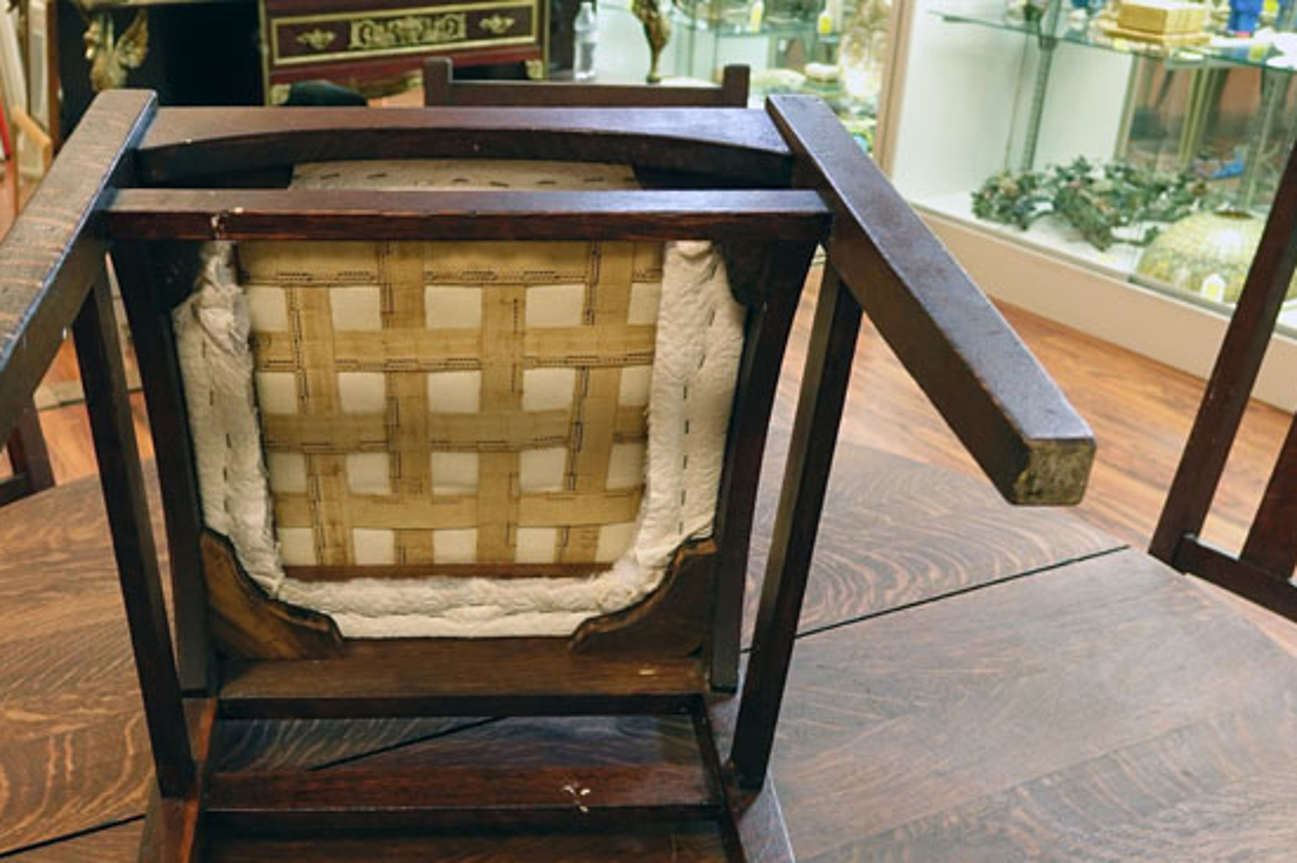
The upholstered seat underside has a depth from the camera of 128 cm.
The estimated width of the upholstered seat underside is 37 cm.
